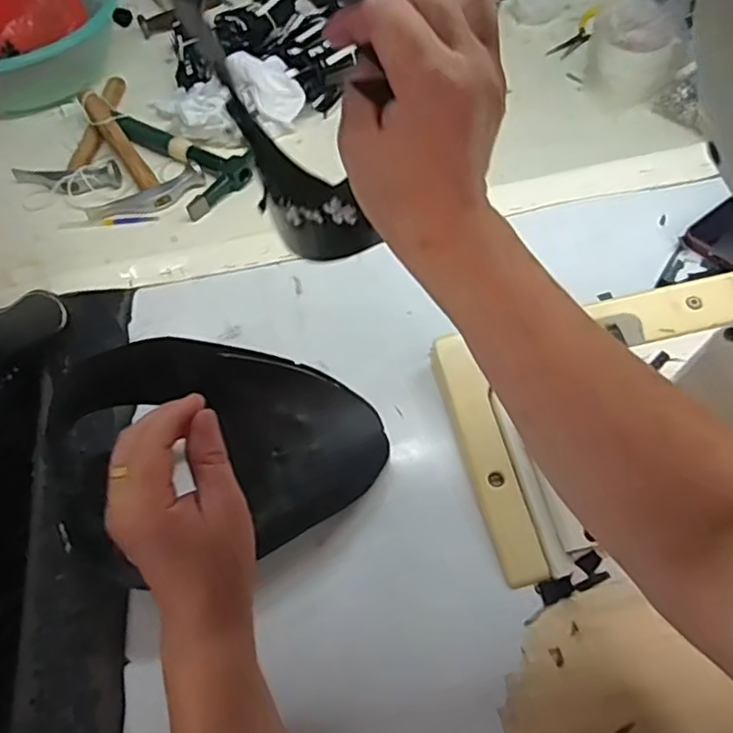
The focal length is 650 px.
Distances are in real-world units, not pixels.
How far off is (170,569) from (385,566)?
16.8 centimetres

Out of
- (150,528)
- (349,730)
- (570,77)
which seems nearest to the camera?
(150,528)

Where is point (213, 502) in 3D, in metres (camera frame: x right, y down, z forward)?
(-0.080, 0.072, 0.340)

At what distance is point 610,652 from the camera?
1.320ft

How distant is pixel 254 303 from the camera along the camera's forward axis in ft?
1.96

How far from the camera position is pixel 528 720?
15.33 inches

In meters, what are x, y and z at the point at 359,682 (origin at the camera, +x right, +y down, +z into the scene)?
(-0.005, 0.197, 0.402)

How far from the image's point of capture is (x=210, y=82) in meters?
0.85

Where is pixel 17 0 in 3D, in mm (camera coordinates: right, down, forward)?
(-471, -495, 874)

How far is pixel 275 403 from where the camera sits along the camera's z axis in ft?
1.67

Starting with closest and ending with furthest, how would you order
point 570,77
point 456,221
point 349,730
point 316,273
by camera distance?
point 456,221 < point 349,730 < point 316,273 < point 570,77

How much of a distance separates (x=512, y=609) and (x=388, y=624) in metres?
0.08

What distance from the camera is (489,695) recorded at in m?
0.40

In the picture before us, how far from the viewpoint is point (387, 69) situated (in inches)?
10.04

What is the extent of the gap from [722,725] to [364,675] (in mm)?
206

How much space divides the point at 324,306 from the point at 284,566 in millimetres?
241

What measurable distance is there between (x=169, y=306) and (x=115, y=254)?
0.640ft

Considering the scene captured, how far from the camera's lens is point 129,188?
31.58 inches

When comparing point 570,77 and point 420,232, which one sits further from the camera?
point 570,77

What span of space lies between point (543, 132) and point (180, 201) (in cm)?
48.8

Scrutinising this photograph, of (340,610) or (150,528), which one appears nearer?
(150,528)

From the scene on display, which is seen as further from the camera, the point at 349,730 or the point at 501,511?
the point at 501,511

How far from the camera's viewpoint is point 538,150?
0.87 meters
